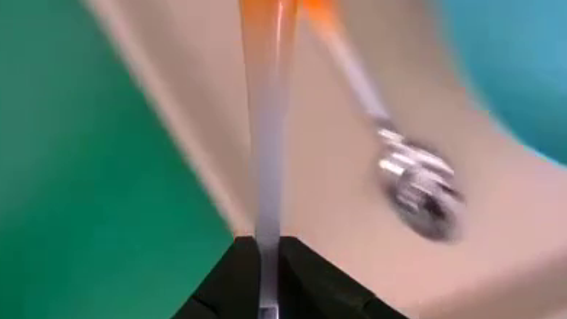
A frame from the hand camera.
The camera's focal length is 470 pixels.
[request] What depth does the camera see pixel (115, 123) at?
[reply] 30.3 cm
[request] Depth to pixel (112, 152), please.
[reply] 31.1 cm
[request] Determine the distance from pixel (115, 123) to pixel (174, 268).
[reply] 12.2 cm
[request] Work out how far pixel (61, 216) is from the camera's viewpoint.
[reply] 33.2 cm
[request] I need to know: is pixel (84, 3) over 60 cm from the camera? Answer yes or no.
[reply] no
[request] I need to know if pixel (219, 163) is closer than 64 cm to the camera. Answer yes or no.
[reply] yes
